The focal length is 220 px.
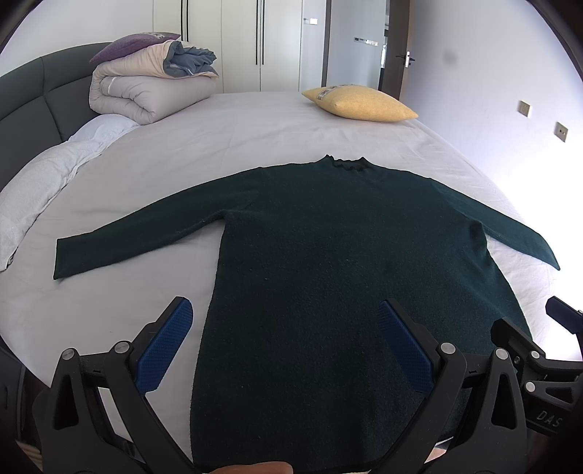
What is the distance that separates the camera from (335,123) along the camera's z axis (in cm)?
85.2

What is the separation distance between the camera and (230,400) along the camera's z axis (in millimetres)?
163

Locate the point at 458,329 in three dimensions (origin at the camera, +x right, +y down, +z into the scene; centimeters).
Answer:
(23.1, 12.1, 21.7)

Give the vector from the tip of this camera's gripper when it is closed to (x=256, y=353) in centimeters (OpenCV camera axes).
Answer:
(-2.9, 8.0, 7.5)

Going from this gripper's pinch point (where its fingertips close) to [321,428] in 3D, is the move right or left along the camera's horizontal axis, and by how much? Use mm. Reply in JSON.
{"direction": "right", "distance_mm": 32}

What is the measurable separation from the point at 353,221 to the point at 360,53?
3.975 meters

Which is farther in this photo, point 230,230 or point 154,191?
point 154,191

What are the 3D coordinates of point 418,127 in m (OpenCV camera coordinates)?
(0.688, -0.580, 0.916)

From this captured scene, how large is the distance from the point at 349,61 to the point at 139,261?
4.043 meters

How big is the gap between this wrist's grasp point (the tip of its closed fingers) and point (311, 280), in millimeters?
159

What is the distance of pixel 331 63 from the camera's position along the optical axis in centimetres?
271.6

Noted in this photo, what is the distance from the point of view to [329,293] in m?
0.271

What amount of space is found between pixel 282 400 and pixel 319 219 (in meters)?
0.281

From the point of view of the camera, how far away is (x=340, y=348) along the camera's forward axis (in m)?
0.212

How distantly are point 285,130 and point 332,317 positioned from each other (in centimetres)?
70.7

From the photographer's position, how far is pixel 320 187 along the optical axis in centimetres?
44.7

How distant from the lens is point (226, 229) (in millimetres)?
338

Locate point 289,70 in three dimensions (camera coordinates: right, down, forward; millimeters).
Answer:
(52, -2112, 2263)

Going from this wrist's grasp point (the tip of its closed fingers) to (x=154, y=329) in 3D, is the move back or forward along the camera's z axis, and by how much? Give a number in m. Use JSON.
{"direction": "back", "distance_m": 0.054}

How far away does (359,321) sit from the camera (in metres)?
0.239

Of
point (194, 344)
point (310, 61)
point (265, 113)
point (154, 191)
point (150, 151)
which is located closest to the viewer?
point (194, 344)

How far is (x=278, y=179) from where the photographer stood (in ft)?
1.515

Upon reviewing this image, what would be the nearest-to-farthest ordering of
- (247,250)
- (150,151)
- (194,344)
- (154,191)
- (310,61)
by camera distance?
(194,344), (247,250), (154,191), (150,151), (310,61)

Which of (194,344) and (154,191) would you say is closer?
(194,344)

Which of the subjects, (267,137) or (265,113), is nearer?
(267,137)

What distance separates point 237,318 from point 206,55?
168.0 cm

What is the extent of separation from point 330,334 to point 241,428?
136 mm
